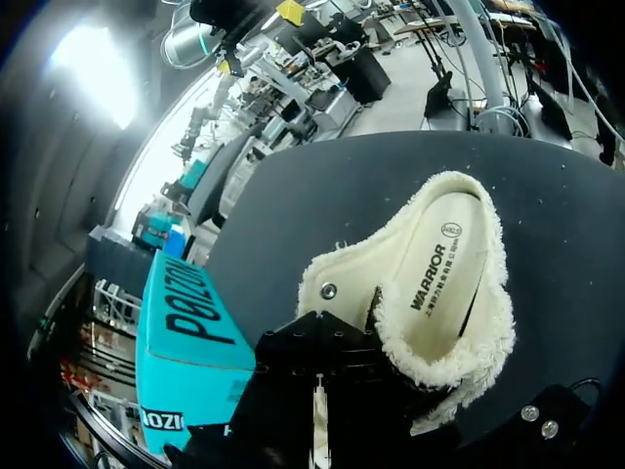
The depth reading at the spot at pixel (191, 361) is 165 millimetres.
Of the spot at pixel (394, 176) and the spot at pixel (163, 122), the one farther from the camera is the spot at pixel (163, 122).
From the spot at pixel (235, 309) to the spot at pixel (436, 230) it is 332 millimetres.
